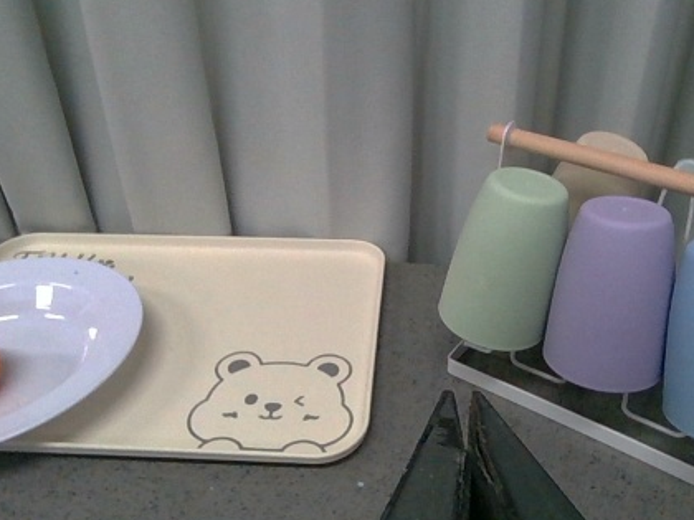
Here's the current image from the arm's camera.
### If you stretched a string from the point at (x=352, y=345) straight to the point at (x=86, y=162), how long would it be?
approximately 12.9 inches

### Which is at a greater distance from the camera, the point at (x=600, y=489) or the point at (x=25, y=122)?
the point at (x=25, y=122)

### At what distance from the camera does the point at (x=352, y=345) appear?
approximately 20.9 inches

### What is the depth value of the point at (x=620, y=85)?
approximately 21.7 inches

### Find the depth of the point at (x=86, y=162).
approximately 25.7 inches

